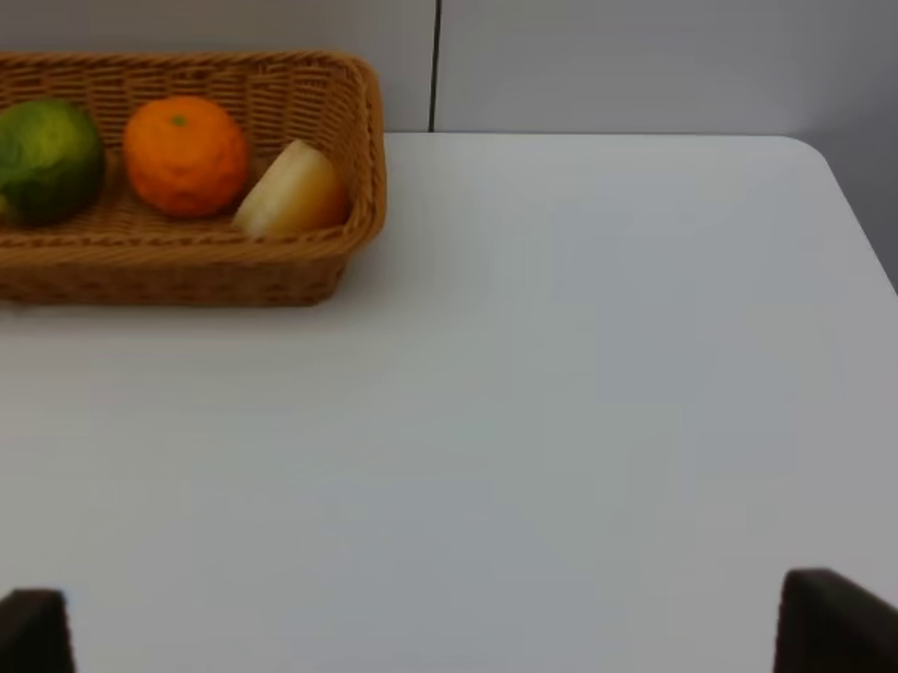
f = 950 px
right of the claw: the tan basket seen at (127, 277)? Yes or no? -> no
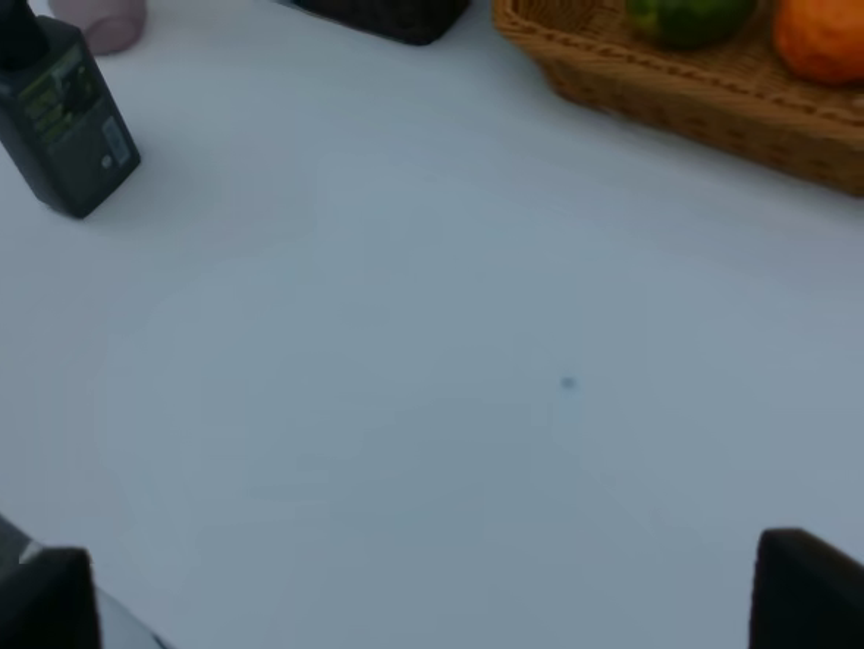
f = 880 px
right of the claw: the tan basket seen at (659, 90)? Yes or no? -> yes
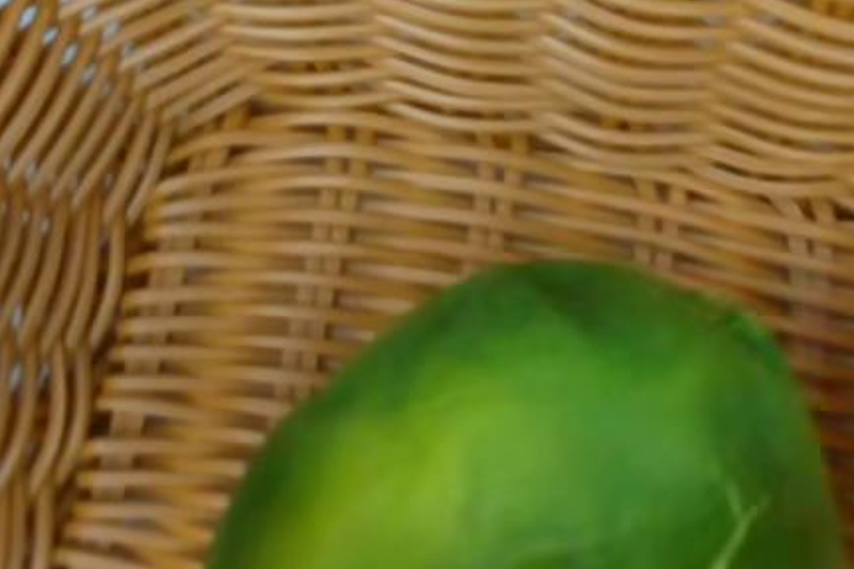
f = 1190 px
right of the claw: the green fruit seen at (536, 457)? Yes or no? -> yes
